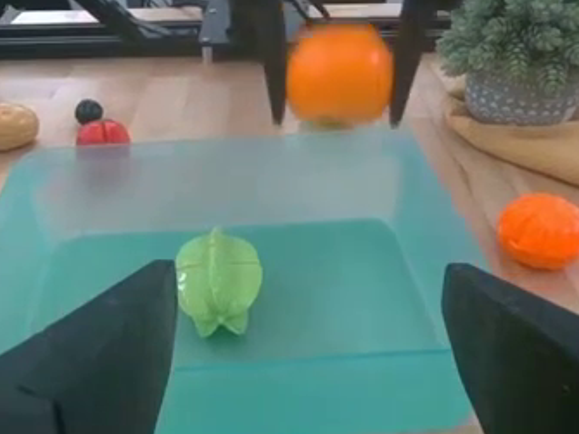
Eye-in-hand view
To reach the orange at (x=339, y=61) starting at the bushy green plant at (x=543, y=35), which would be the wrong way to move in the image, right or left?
right

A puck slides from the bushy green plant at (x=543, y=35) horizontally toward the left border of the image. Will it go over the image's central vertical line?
yes

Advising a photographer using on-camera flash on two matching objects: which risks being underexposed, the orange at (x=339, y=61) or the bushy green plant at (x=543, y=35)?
the bushy green plant

